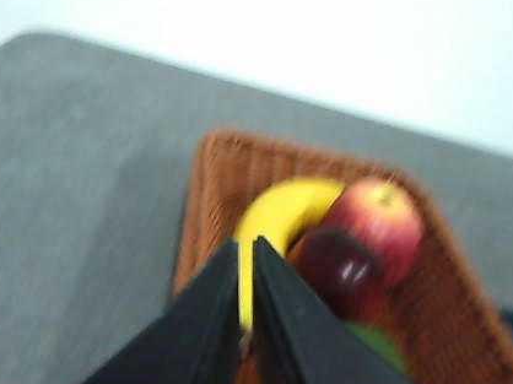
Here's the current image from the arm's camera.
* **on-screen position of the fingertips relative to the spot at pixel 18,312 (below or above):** above
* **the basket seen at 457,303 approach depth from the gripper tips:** 7.6 in
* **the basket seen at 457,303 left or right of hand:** right
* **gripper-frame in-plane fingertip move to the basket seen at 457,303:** 5.3 in to the right and 6.6 in down
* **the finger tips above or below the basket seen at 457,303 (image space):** above
